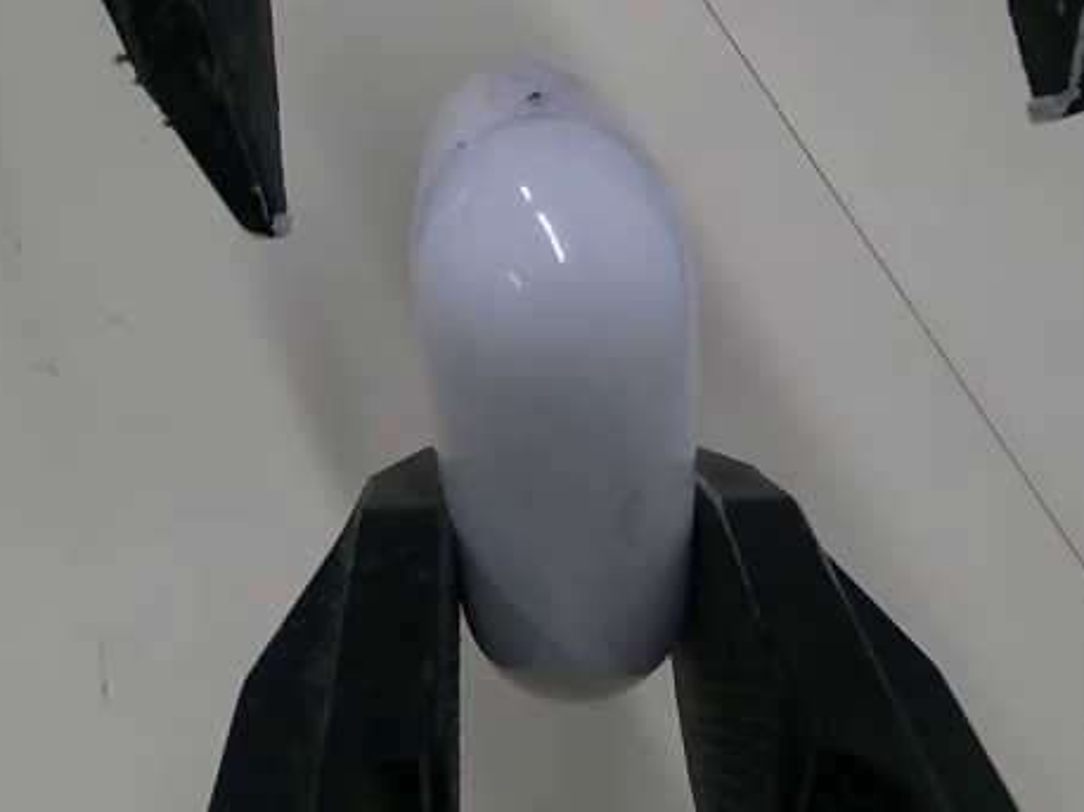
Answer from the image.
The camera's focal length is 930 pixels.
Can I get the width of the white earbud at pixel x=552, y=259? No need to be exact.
Approximately 2 centimetres.
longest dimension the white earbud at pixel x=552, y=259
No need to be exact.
5 centimetres, roughly.
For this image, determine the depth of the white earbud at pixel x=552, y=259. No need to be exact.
About 7 centimetres.
